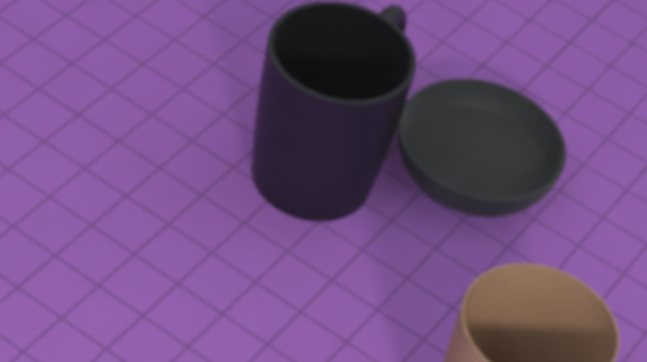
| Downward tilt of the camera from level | 45 deg |
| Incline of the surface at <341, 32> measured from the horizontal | 89 deg |
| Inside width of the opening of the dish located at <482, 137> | 8.5 centimetres |
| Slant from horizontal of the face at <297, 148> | 87 deg |
